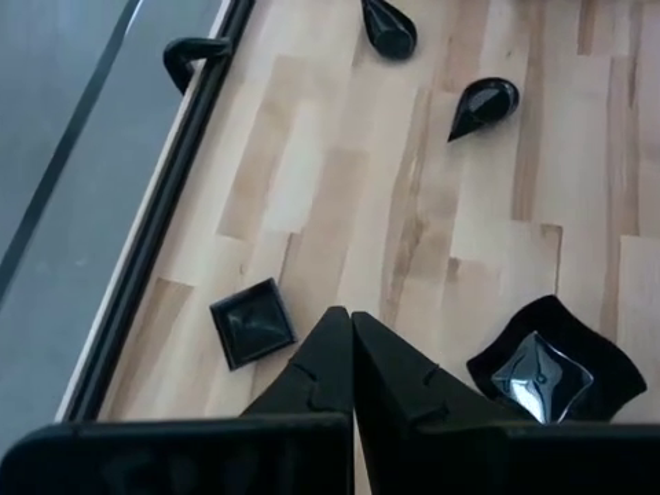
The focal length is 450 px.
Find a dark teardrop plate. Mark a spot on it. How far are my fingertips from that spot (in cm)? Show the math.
Where the fingertips would meet: pixel (355, 329), depth ≈ 11.0 cm
Dark teardrop plate: pixel (490, 98), depth ≈ 41.1 cm
Ahead = object depth − fingertip depth = 41.1 − 11.0 = 30.1 cm
Right of the fingertips ≈ 15.3 cm
Down from the fingertips ≈ -16.1 cm
Distance = √(ahead² + right² + down²) = √(30.1² + 15.3² + (-16.1)²) = 37.4 cm
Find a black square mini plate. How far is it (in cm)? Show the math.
Position in the image: (253, 327)
Edges: (220, 337), (283, 310)
Span in pixels = √((283 − 220)² + (337 − 310)²) = 69 px
Actual span ≈ 5.8 cm
Depth = focal length × actual span ÷ span in pixels = 450 × 5.8 ÷ 69 = 37.8 cm
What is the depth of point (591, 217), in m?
0.37
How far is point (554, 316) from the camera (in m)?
0.32
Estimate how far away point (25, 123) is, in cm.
177.7
